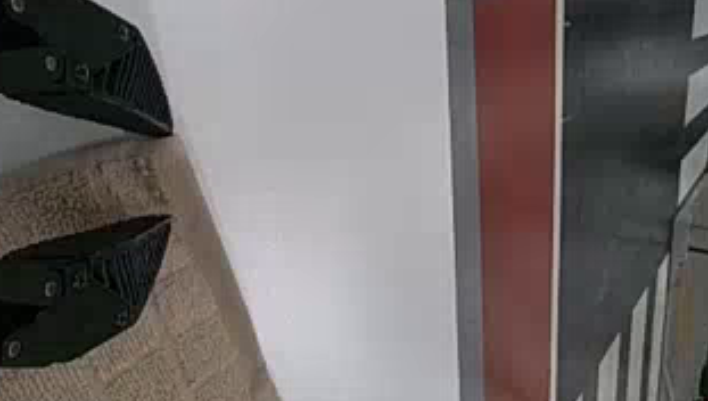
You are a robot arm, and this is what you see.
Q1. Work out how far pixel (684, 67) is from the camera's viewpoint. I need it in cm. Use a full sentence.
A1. Pixel (684, 67) sits 504.2 cm from the camera.

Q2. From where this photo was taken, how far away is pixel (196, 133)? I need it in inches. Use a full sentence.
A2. Along the camera's viewing axis, pixel (196, 133) is 8.4 in out.

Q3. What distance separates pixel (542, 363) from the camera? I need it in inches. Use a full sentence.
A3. From the lens, pixel (542, 363) is about 117.8 in away.

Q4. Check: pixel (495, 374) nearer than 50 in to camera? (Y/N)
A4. N

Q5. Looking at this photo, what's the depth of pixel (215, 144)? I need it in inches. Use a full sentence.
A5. Pixel (215, 144) appears at a camera distance of 8.7 in.

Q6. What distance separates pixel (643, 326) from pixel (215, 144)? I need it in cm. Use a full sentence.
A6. Between pixel (643, 326) and pixel (215, 144), the distance is 573.3 cm.

